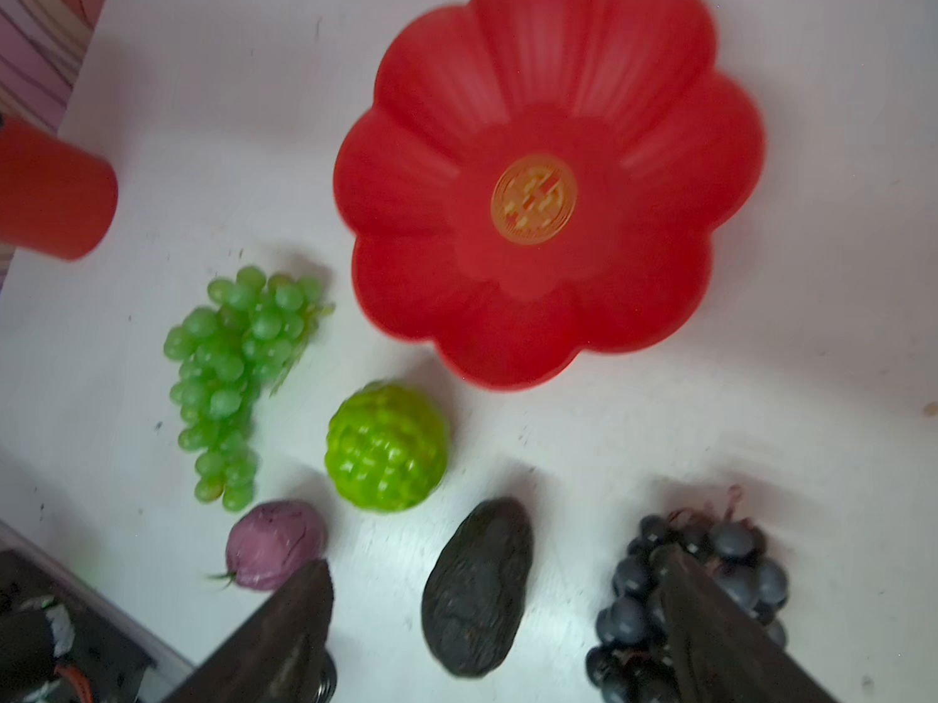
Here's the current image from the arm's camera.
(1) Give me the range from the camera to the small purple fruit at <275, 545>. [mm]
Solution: 269 mm
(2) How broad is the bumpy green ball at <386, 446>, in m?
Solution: 0.072 m
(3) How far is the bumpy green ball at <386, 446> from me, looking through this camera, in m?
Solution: 0.243 m
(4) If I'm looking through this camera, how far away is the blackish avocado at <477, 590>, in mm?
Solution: 225 mm
